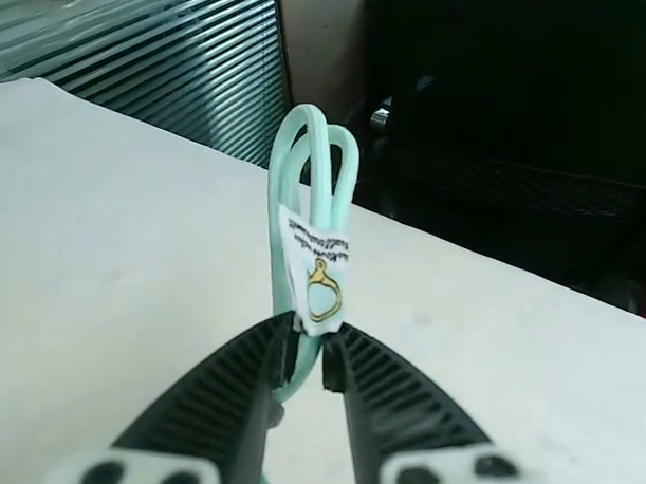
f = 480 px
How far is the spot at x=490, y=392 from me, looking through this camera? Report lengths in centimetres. around 37.6cm
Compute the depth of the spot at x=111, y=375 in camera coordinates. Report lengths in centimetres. around 36.7cm
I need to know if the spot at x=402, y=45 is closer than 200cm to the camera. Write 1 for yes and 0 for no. 1
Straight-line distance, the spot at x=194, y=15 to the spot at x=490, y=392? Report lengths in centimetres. around 93.3cm
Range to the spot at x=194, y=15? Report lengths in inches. around 38.9in
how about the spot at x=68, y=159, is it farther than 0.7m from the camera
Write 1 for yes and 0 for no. 0
